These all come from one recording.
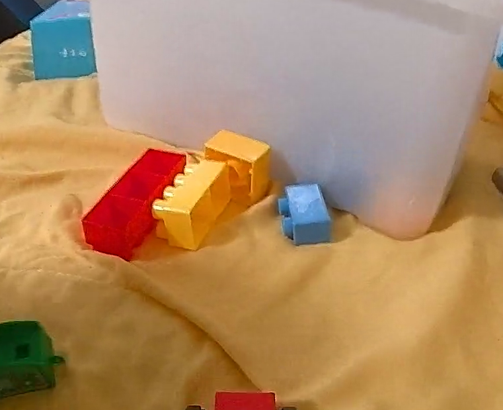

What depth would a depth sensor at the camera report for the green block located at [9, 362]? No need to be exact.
It's about 16 cm away.
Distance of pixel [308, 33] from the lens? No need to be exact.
Roughly 23 cm from the viewpoint.
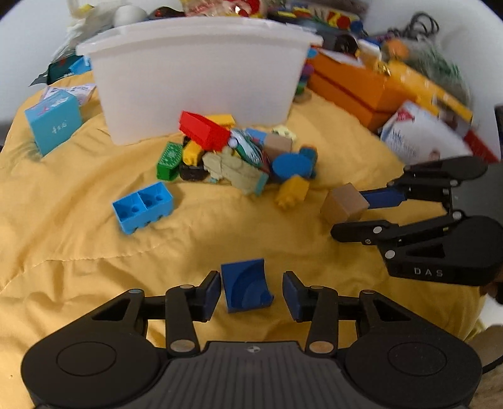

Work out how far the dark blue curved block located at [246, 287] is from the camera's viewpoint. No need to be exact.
The dark blue curved block located at [246, 287] sits about 15 cm away.
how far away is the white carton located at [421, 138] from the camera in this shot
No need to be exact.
Around 26 cm.
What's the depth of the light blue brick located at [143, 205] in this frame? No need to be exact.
Somewhere near 18 cm.
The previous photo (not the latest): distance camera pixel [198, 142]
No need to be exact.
Depth: 31 cm.
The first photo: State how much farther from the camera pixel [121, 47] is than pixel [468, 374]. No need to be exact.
By about 12 cm.
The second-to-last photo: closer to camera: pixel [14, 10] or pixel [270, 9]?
Should be pixel [270, 9].
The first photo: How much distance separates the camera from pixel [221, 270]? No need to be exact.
That's 23 cm.
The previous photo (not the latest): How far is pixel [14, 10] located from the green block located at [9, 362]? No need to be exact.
Close to 82 cm.
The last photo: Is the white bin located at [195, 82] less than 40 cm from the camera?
Yes.
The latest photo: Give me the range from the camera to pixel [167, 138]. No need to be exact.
26 cm.
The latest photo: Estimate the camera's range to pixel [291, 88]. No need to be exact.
It's 26 cm away.
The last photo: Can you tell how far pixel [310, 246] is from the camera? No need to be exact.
It's roughly 20 cm from the lens.
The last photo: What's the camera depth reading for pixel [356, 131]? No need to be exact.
Looks like 32 cm.
